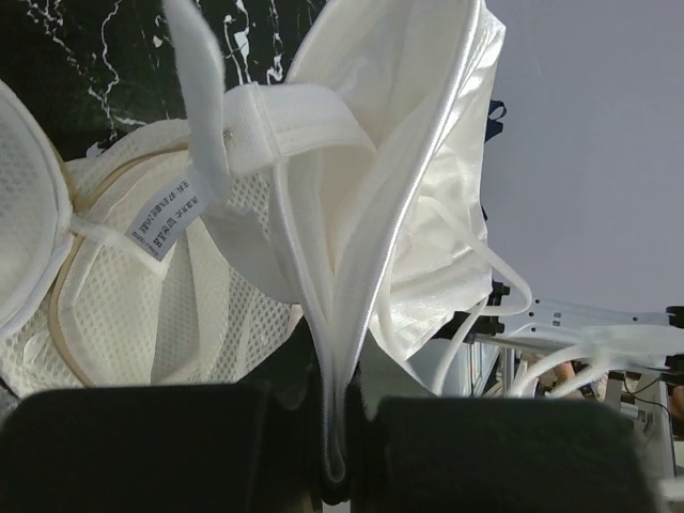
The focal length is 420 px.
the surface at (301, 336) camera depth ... 9.3cm
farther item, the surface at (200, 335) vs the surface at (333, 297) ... The surface at (200, 335)
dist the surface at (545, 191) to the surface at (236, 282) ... 59.7cm
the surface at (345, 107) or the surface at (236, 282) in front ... The surface at (345, 107)
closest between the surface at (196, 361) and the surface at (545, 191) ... The surface at (196, 361)
